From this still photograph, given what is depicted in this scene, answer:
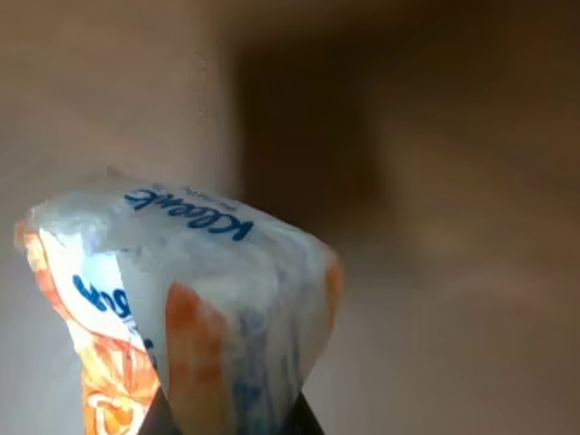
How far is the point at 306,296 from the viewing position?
78 millimetres

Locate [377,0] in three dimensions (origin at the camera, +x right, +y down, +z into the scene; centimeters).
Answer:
(2.2, -5.5, 14.8)

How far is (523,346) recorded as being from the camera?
169 mm

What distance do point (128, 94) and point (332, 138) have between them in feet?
0.193

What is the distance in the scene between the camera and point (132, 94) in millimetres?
156

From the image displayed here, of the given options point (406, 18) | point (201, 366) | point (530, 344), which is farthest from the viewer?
point (530, 344)

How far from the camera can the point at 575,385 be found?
17.1 centimetres

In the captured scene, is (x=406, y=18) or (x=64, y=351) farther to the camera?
(x=64, y=351)

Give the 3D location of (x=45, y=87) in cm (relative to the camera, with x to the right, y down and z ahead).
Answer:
(-7.2, -3.8, 15.6)

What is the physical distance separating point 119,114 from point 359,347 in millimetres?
99

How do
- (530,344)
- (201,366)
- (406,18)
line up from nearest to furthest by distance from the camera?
1. (201,366)
2. (406,18)
3. (530,344)

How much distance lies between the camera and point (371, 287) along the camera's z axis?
0.547 feet

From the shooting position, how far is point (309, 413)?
8.1 centimetres

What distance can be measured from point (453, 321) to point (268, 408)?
0.360 ft

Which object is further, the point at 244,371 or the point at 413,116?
the point at 413,116

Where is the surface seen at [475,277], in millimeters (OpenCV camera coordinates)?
(51, 17, 165)

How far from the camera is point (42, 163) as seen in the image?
16.2 cm

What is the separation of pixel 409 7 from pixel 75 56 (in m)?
0.092

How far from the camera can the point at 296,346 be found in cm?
7.6

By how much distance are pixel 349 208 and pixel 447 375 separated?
59 millimetres

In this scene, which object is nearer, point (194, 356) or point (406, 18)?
point (194, 356)

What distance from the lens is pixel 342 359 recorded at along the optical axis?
173 millimetres

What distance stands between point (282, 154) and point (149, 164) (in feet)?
0.127
